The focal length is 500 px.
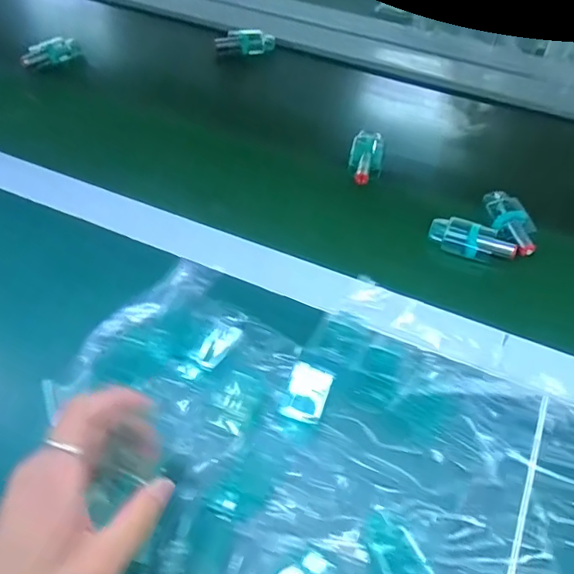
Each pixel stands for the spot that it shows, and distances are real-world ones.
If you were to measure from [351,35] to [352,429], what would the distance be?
1.915 feet

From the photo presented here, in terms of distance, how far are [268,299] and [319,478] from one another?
155 mm

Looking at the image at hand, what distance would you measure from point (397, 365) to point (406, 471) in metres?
0.081

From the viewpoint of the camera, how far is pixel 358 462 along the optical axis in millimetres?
370

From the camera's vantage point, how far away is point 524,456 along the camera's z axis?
0.353 m

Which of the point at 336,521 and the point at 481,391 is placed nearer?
the point at 336,521

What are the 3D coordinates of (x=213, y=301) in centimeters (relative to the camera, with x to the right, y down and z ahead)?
(-6.5, 1.3, 44.3)

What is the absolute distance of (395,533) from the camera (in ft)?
1.122

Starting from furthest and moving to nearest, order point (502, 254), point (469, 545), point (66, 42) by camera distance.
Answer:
point (66, 42), point (502, 254), point (469, 545)

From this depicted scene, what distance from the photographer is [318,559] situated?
33.7 centimetres

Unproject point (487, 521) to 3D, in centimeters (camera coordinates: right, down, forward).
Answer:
(13.3, 15.6, 33.5)

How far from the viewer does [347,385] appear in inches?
15.52

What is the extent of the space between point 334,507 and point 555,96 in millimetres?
532

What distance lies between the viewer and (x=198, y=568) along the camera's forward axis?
33.3 centimetres

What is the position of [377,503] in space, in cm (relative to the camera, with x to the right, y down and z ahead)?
(6.4, 15.3, 35.5)

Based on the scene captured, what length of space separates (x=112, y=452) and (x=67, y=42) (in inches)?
23.04

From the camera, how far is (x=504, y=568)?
1.036 ft

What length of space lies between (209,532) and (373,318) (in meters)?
0.207

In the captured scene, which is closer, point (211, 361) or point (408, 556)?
point (408, 556)

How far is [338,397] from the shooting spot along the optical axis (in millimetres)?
389

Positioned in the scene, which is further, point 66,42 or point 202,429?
point 66,42

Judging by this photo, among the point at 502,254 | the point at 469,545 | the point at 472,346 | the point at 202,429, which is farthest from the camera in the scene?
the point at 502,254

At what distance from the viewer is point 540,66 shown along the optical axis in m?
0.600
